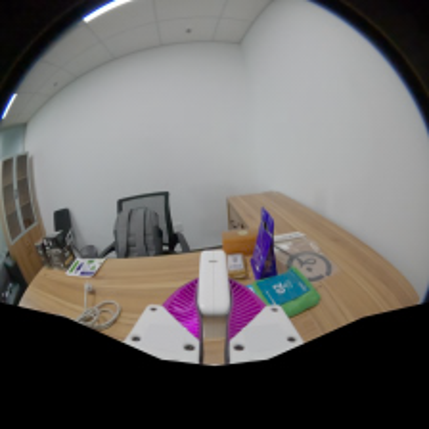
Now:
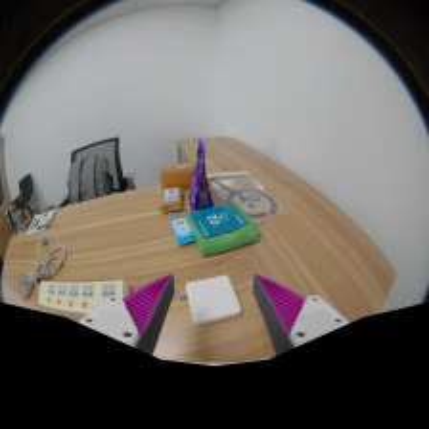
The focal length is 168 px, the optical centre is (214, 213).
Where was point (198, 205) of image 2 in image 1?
[262, 274]
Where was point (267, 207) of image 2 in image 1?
[323, 269]
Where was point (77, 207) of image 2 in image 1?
[129, 263]
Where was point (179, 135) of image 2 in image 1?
[225, 190]
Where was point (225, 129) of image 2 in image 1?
[270, 183]
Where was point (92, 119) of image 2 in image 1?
[137, 168]
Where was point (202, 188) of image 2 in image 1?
[267, 258]
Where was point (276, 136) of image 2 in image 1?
[323, 191]
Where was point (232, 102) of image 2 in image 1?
[276, 155]
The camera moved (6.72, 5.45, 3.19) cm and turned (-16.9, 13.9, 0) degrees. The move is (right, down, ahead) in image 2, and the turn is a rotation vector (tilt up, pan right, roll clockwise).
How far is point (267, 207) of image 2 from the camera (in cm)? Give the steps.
Same point in image 1: (323, 269)
Lens distortion: too large to triangulate
Estimated depth ≈ 50.5 cm
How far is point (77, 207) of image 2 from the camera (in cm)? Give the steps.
Same point in image 1: (129, 263)
Lens distortion: too large to triangulate
Estimated depth ≈ 48.1 cm
